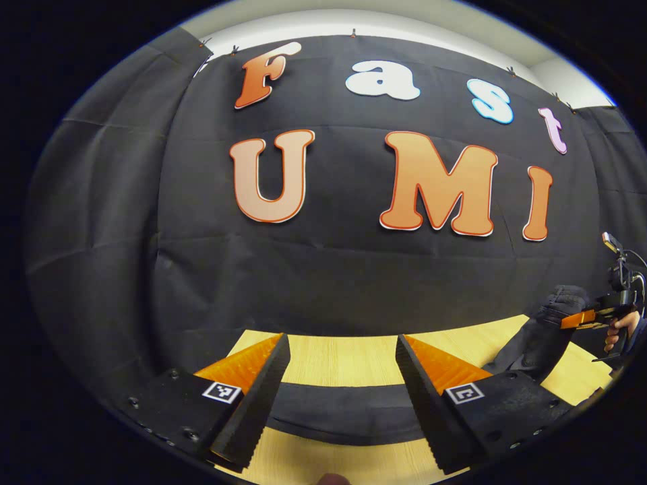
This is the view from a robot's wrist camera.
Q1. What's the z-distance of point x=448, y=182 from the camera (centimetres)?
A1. 53.9 centimetres.

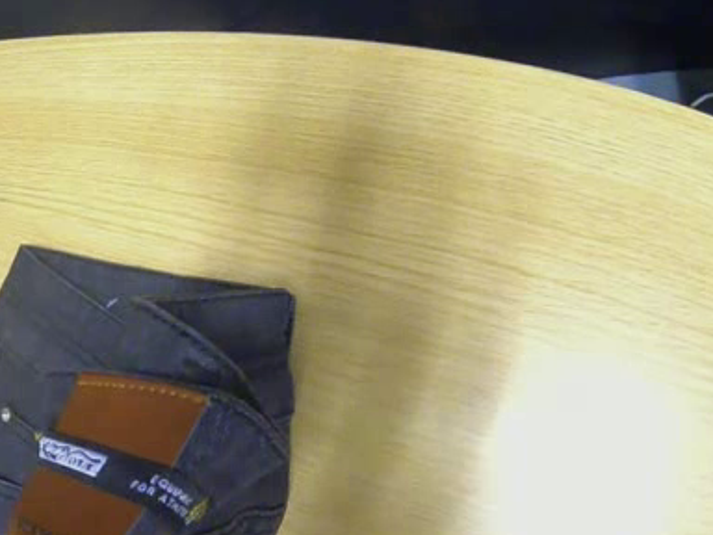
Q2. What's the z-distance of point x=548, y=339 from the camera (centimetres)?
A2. 23.9 centimetres.

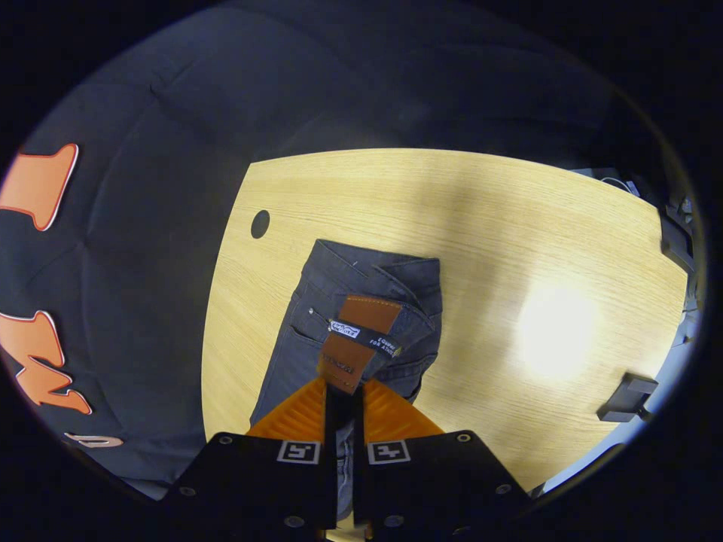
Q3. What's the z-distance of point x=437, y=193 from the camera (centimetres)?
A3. 23.9 centimetres.

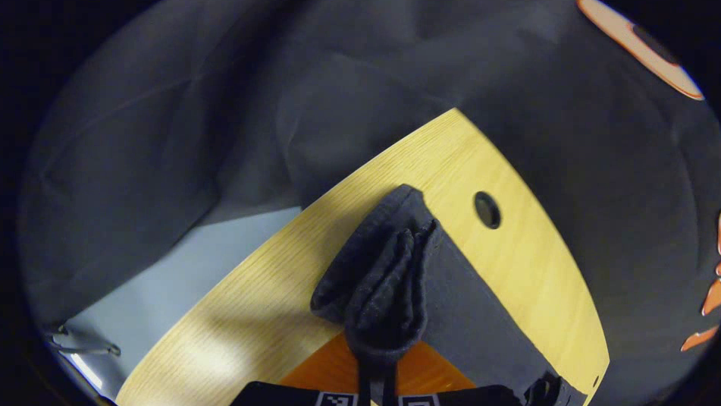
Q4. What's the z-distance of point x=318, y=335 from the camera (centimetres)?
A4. 12.9 centimetres.

